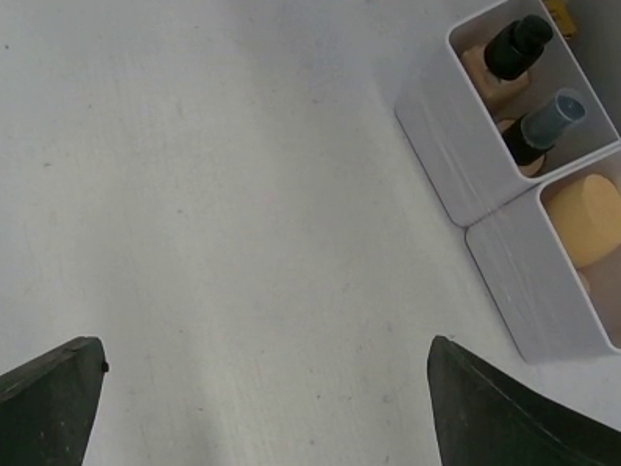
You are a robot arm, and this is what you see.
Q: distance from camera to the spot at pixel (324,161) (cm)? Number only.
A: 36.6
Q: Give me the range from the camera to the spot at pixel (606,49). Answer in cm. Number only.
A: 36.0
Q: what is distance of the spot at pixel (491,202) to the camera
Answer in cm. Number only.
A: 34.0
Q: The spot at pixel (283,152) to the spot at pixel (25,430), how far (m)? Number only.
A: 0.270
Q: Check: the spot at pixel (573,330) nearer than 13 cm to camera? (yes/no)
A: no
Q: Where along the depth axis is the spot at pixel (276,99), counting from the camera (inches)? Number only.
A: 14.6
